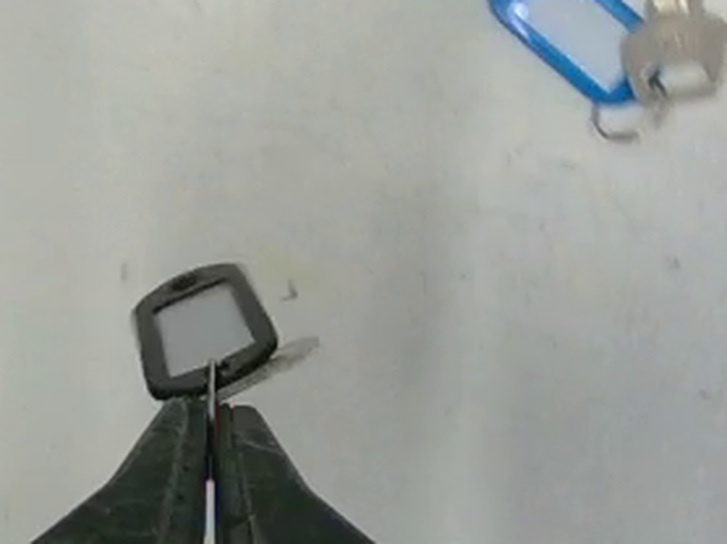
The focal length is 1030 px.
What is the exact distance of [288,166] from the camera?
0.284 metres

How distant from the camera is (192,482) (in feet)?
0.374

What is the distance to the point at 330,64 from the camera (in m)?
0.275

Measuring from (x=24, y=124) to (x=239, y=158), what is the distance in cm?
6.5

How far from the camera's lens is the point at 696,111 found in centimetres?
26.7

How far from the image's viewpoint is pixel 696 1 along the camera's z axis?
0.259m

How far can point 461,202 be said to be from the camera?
28.0cm

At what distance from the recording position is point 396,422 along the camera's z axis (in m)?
0.300

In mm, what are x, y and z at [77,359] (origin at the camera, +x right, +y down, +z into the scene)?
(-88, 27, 308)

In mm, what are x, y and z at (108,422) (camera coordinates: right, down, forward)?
(-79, 47, 313)

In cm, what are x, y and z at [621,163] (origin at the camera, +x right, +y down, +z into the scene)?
(6.4, -2.7, 27.3)

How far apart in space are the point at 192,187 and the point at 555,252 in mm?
101

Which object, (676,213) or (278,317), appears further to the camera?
(278,317)

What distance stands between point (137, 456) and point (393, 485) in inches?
7.79

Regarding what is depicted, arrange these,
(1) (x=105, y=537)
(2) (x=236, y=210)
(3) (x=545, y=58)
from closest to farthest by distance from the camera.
(1) (x=105, y=537) < (3) (x=545, y=58) < (2) (x=236, y=210)

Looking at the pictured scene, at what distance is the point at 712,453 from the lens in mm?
291

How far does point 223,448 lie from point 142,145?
177 mm

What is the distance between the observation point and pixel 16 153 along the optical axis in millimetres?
292

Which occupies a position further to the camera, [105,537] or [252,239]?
[252,239]

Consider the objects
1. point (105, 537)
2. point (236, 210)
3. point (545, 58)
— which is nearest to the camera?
point (105, 537)

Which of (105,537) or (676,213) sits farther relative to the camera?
(676,213)

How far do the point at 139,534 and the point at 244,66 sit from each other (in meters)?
0.203
